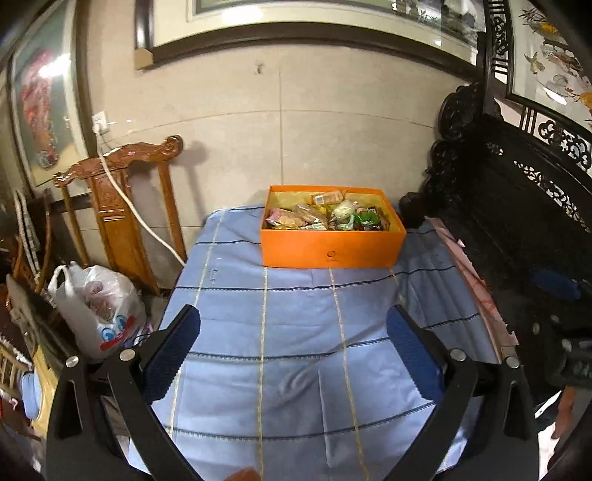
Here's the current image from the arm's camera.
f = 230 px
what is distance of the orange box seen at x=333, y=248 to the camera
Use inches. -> About 19.7 inches from the camera.
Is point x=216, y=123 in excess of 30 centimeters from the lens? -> Yep.
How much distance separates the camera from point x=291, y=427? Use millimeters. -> I'd estimate 276 millimeters.
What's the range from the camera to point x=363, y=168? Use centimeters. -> It's roughly 65.3 centimeters from the lens.
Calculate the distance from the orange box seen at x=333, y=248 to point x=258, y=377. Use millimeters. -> Just about 311 millimeters.
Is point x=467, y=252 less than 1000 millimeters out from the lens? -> Yep.
